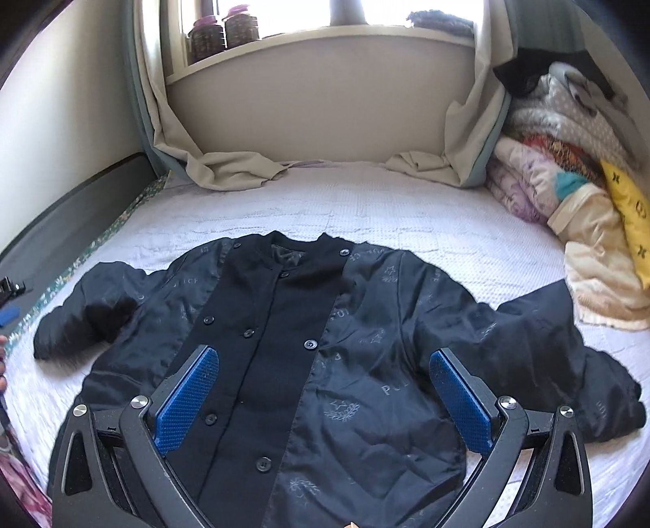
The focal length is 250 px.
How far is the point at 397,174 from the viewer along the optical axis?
74.5 cm

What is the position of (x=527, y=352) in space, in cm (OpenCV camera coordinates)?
(18.4, 6.6, 16.0)

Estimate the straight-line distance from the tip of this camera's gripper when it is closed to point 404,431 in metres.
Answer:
0.133

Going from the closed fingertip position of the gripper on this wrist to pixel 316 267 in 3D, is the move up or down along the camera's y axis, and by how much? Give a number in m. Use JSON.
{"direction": "up", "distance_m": 0.053}

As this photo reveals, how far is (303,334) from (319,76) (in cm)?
83.7

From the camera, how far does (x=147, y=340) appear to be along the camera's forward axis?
0.950ft

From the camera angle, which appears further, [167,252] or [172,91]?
[172,91]

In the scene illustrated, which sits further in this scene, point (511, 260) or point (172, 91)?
point (172, 91)

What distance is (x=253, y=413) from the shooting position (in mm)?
222

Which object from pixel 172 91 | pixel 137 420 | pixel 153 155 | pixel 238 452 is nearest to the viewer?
pixel 137 420

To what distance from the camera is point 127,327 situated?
0.293 metres

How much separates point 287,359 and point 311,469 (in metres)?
0.135

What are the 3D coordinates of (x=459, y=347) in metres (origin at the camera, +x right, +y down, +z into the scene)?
(0.126, 0.064, 0.199)

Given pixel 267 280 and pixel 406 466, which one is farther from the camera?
pixel 267 280

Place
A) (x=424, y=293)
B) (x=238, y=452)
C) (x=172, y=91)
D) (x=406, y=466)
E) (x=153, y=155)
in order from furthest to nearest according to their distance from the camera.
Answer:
(x=153, y=155)
(x=172, y=91)
(x=424, y=293)
(x=238, y=452)
(x=406, y=466)

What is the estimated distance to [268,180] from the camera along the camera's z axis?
2.541ft

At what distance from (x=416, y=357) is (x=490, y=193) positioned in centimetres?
64.9

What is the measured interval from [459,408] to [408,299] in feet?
0.751

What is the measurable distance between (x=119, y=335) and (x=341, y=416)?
336mm

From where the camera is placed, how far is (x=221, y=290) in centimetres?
37.2

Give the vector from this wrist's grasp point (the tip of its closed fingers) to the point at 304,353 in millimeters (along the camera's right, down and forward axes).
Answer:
(-20, 53, 159)

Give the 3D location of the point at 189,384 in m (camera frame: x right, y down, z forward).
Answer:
(-0.052, 0.042, 0.083)

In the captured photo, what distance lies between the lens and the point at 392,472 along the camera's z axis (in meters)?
0.156

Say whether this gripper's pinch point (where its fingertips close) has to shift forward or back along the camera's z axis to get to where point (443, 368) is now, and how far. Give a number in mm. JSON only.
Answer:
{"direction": "back", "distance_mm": 33}

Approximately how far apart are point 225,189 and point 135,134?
0.688 m

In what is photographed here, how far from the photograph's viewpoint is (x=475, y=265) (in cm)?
36.9

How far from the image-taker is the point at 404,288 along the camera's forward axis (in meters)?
0.311
